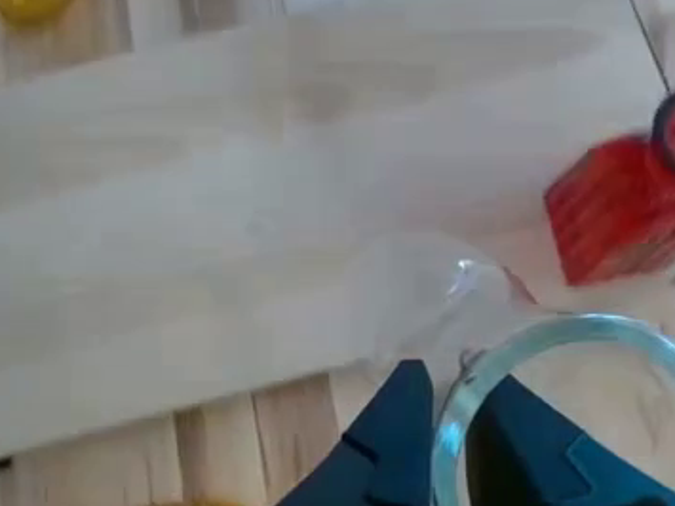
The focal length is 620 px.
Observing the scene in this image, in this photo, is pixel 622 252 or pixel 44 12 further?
pixel 44 12

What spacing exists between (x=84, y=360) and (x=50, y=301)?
3.6 cm

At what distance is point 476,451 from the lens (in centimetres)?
8.1

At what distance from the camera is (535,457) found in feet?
0.219

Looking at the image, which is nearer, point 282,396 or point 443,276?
point 443,276

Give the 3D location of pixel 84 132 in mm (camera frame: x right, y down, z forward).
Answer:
(-134, -64, 345)

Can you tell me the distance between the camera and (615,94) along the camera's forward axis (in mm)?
325

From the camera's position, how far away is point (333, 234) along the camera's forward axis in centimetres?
31.7

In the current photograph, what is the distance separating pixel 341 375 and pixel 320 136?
0.130 metres

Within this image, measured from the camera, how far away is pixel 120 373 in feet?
1.011

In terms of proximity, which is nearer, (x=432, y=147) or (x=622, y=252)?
(x=622, y=252)

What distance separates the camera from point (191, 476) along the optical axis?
33.6 cm

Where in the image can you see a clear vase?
(447,305)

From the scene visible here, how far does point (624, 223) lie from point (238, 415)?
22.2 centimetres

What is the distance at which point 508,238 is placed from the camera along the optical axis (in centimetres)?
30.9

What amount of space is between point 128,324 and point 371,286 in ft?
0.400

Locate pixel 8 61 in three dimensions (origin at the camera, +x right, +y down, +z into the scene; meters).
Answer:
(-0.208, -0.121, 0.416)

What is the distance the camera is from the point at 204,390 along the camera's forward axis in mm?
302
